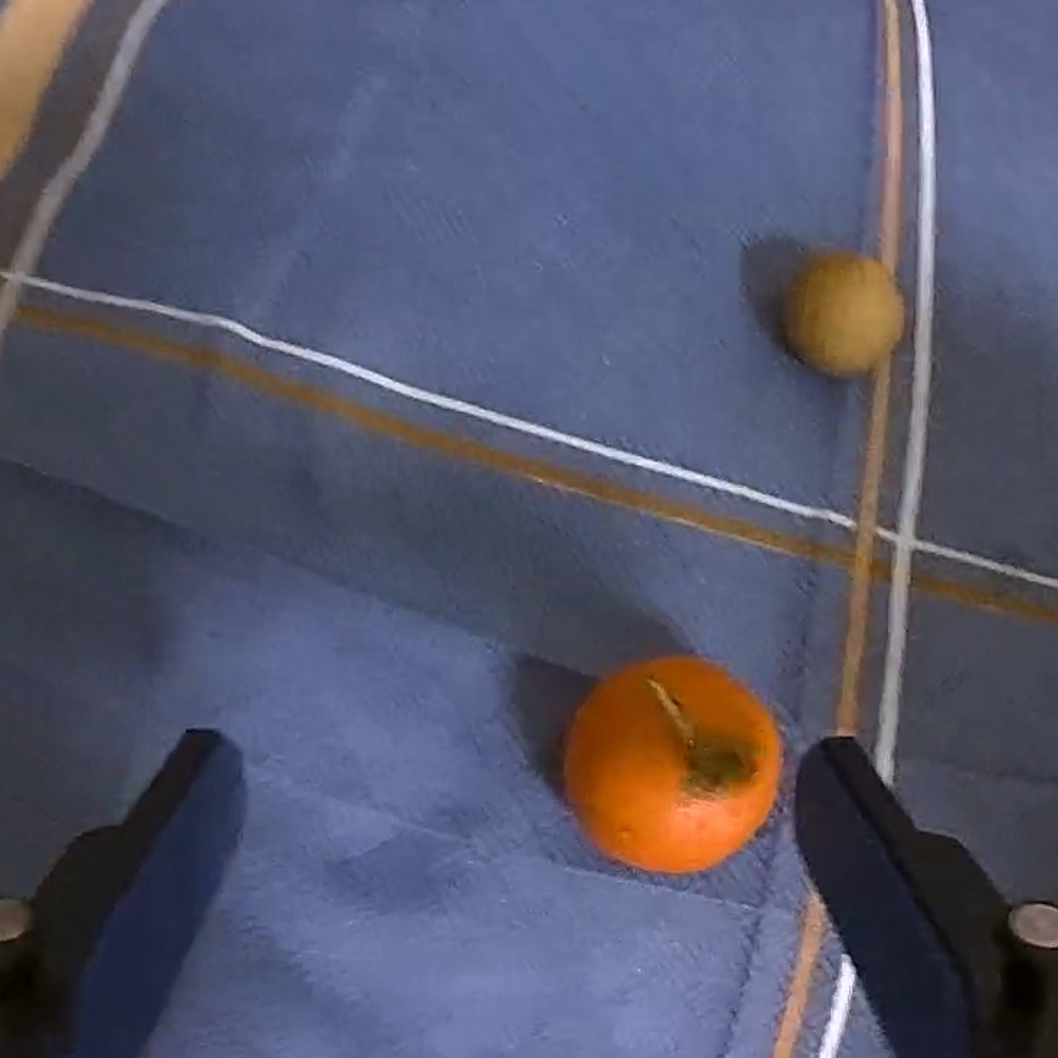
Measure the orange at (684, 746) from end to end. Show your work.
Real size ≈ 3.4 cm
Opposite edges: (606, 851), (735, 680)
Size in pixels = sqrt((735 - 606)^2 + (851 - 680)^2) = 214 px
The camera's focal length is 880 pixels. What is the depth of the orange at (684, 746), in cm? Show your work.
Distance = focal length * real size / size in pixels = 880 * 3.4 / 214 = 14.0 cm
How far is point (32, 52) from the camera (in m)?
0.19
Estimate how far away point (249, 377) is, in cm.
16.8
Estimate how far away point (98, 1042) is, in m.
0.06
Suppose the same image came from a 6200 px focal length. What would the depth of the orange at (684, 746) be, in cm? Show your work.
Distance = focal length * real size / size in pixels = 6200 * 3.4 / 214 = 98.5 cm
